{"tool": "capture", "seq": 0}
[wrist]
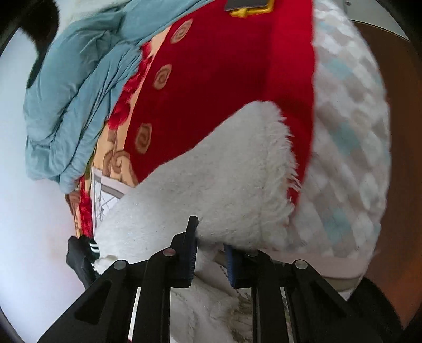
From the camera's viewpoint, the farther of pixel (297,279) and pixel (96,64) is pixel (96,64).
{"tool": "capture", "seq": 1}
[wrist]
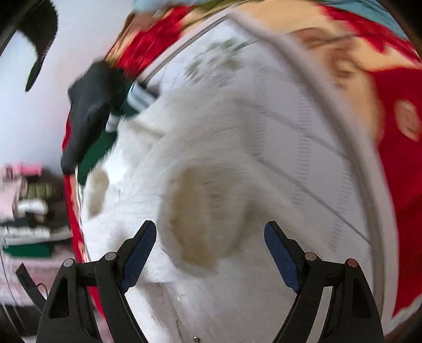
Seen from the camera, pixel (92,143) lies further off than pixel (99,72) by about 66 mm.
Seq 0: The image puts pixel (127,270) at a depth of 59 mm.
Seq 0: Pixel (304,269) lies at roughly 59 mm from the camera.
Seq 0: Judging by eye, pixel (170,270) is 68 mm from the camera.
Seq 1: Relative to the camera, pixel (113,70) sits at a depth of 251 mm.
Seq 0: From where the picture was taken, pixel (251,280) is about 62 mm away.
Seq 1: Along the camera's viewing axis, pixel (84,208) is 294 mm out.
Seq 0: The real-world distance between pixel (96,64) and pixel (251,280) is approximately 700 mm.
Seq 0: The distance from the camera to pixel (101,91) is 410 mm.
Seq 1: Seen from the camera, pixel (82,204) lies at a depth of 305 mm.
